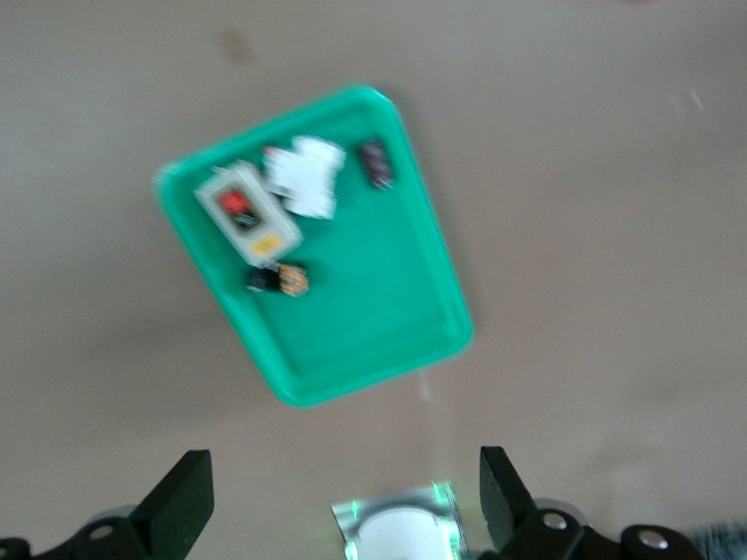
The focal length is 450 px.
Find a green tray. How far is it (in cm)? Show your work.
Position in the image: (382, 314)
Edge pixels: (264, 124), (374, 383)
Size in pixels = sqrt((374 - 264)^2 + (383 - 124)^2) = 281 px
Physical size ≈ 32.8 cm
Distance from the camera = focal length * physical size / size in pixels = 450 * 32.8 / 281 = 52.5 cm
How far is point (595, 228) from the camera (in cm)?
54.0
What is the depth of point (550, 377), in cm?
62.6
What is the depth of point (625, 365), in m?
0.625
